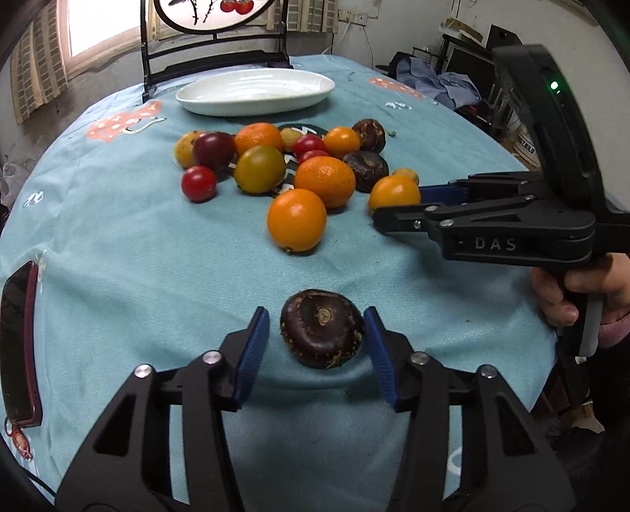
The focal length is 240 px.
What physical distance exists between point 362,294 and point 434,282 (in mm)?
53

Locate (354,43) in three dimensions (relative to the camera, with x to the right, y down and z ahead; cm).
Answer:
(22.7, -117.6, 98.8)

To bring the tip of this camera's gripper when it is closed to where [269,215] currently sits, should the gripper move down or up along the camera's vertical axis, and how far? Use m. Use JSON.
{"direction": "up", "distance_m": 0.056}

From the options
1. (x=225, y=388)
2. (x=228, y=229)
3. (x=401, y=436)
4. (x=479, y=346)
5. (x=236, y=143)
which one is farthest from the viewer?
(x=236, y=143)

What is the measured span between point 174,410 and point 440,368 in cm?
12.2

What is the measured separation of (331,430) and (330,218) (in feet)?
0.457

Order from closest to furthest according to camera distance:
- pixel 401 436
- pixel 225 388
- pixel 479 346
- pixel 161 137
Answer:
1. pixel 225 388
2. pixel 401 436
3. pixel 479 346
4. pixel 161 137

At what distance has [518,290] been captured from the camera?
133 millimetres

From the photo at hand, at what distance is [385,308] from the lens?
0.445ft

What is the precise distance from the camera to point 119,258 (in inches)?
5.32

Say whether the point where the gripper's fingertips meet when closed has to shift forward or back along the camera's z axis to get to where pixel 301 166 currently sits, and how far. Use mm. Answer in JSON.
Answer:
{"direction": "forward", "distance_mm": 34}

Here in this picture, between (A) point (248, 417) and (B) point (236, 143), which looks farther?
(B) point (236, 143)

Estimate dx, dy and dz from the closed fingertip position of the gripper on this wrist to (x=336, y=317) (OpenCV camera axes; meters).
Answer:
(0.010, -0.002, -0.016)

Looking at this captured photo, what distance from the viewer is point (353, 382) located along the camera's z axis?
0.104 metres

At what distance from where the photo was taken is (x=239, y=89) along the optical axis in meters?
0.359

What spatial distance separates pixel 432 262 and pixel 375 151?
0.440 feet

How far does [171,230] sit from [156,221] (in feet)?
0.066

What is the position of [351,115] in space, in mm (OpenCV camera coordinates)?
(54, -197, 316)

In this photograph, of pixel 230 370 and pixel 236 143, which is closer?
pixel 230 370

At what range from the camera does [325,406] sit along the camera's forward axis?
0.322ft

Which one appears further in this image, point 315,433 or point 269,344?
point 269,344

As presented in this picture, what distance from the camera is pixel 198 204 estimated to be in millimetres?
174

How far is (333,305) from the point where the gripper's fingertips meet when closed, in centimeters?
1.6

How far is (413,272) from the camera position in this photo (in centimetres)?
15.2

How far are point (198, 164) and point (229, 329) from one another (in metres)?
0.140

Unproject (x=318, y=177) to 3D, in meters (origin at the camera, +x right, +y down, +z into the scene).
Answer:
(0.003, -0.049, 0.159)

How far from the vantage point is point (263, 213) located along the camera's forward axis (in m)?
0.175
